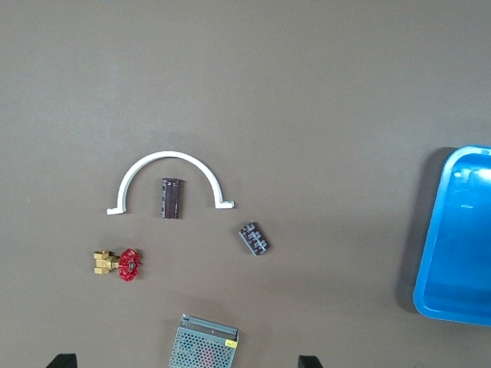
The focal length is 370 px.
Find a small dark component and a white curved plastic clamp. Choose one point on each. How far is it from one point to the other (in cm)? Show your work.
Small dark component: at (249, 233), depth ≈ 57.6 cm
White curved plastic clamp: at (219, 204), depth ≈ 57.3 cm
Offset across the image ≈ 6.4 cm
Depth offset = 57.6 - 57.3 = 0.3 cm
Total distance = √(offset across the image² + depth offset²) = √(6.4² + 0.3²) = 6.4 cm
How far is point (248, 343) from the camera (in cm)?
63.7
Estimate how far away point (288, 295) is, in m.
0.617
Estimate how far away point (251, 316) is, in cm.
62.8
